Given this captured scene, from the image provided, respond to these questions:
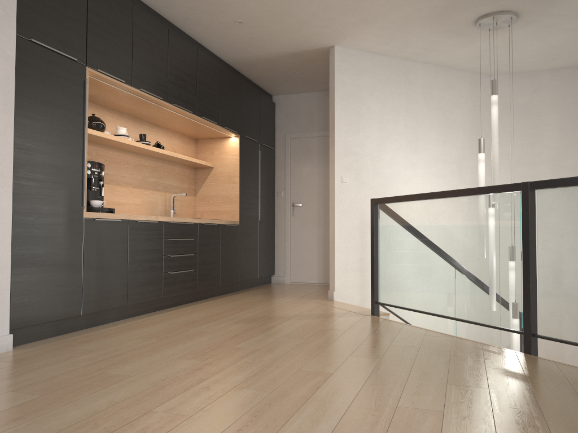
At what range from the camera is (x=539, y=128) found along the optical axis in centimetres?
609

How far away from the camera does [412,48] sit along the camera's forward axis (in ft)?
17.7

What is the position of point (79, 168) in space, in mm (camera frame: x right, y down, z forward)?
(-1474, -340, 3529)

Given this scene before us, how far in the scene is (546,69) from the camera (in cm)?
605

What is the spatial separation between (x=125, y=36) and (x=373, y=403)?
3403 millimetres

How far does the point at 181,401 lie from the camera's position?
6.78ft

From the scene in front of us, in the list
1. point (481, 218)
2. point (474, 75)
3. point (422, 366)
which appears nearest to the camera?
point (422, 366)

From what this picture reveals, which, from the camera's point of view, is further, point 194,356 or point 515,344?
point 515,344

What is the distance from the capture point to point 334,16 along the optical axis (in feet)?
15.1

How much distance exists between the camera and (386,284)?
4151mm

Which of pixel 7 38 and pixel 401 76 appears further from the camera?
pixel 401 76

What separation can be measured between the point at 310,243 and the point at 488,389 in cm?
481

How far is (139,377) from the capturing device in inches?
94.8

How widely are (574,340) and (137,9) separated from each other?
13.0 feet

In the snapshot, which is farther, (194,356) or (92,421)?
(194,356)

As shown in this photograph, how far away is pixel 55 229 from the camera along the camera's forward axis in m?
3.31

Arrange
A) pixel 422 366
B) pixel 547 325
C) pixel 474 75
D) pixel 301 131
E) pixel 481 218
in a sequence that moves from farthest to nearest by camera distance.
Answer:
1. pixel 301 131
2. pixel 474 75
3. pixel 481 218
4. pixel 547 325
5. pixel 422 366

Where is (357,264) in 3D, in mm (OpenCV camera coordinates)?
(733, 510, 5352)

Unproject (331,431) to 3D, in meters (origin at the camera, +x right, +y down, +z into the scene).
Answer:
(0.15, 0.75, 1.76)

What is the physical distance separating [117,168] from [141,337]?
2076 millimetres

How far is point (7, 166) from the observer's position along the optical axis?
2962mm

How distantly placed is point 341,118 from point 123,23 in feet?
7.72

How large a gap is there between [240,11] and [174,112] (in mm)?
1128
